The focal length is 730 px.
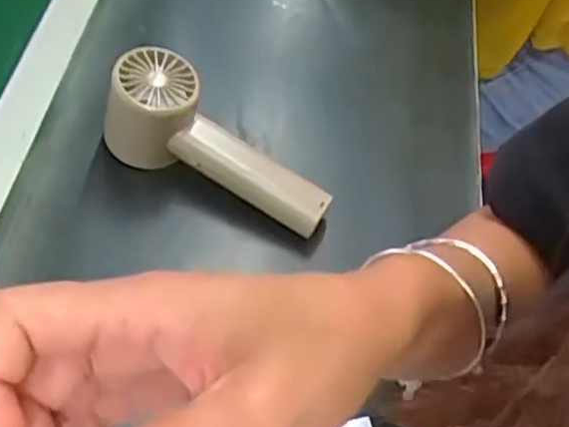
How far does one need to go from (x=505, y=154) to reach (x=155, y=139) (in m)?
0.213

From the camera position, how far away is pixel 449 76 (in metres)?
0.745

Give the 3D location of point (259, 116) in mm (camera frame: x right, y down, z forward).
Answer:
(-30, -116, 874)

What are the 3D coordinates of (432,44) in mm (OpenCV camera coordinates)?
(140, -160, 710)

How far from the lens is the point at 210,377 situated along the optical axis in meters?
0.201

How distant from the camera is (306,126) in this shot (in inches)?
32.77

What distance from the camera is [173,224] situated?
1.577 feet

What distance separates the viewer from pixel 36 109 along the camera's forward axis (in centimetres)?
46.9

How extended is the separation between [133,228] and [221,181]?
0.068 metres

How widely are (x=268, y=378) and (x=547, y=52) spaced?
0.735 metres

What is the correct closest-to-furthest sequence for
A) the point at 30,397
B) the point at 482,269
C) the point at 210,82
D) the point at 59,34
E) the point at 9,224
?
the point at 30,397 < the point at 482,269 < the point at 9,224 < the point at 59,34 < the point at 210,82

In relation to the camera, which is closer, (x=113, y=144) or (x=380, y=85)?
(x=113, y=144)

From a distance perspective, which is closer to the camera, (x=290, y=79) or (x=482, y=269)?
(x=482, y=269)

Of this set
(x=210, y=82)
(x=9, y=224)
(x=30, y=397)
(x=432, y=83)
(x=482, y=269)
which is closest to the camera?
(x=30, y=397)

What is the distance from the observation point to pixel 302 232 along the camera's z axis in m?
0.467

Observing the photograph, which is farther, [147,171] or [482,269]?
[147,171]

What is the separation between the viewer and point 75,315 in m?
0.188

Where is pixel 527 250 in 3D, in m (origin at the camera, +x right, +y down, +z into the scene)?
(0.112, 0.017, 0.344)

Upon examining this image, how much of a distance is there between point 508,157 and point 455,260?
0.225 ft

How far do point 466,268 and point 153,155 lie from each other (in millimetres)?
229

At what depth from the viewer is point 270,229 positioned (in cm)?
47.0

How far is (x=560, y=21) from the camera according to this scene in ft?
2.577

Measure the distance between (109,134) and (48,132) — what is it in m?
0.040
